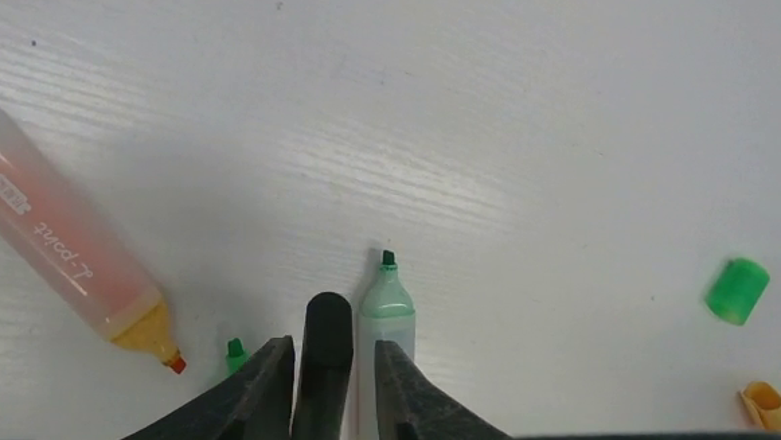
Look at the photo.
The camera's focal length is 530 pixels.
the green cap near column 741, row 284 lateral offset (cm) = right: 22
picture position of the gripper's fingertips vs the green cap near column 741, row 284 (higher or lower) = lower
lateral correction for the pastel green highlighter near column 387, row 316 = right
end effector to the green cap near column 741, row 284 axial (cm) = 10
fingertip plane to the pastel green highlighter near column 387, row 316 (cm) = 4
